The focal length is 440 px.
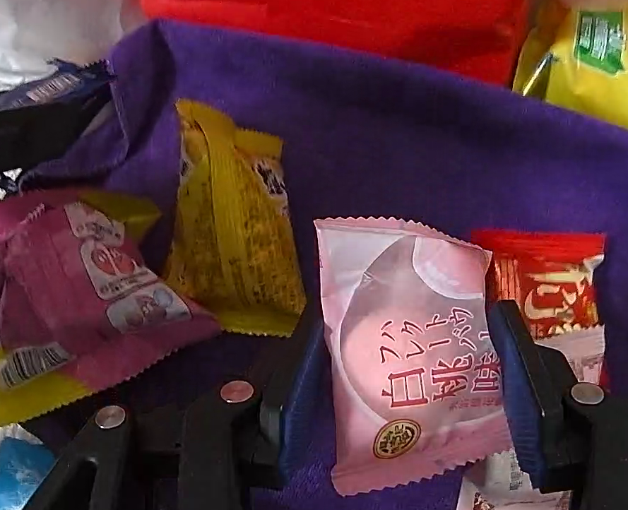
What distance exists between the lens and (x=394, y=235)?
0.10m

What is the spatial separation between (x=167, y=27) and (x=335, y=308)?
20.7 centimetres

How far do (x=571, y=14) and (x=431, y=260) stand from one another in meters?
0.17

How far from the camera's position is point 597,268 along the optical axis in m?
0.15

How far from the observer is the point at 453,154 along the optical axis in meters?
0.18

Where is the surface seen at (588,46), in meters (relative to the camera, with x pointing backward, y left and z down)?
(-0.155, -0.124, -0.096)

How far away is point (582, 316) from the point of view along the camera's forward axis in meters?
0.13

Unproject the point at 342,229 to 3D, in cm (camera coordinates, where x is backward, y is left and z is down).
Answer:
(-10.8, -0.7, -0.6)

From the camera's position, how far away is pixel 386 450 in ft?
0.31

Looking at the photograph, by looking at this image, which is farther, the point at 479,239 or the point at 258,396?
the point at 479,239

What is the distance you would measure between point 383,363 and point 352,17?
0.492 feet

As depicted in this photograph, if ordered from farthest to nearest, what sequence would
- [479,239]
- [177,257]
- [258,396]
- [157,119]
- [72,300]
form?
1. [157,119]
2. [177,257]
3. [479,239]
4. [72,300]
5. [258,396]

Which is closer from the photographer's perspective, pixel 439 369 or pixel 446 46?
pixel 439 369

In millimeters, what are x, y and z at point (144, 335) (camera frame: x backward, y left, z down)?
(-150, 63, 30)

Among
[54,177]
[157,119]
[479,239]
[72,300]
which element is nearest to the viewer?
[72,300]

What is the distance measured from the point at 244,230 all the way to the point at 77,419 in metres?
0.11

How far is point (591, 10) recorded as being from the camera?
0.16m

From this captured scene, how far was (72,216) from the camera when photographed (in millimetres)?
138

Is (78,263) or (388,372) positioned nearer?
(388,372)

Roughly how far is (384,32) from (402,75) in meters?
0.02

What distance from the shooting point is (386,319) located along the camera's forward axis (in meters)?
0.10

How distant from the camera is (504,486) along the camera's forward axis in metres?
0.11

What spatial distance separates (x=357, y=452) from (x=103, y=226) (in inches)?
4.48
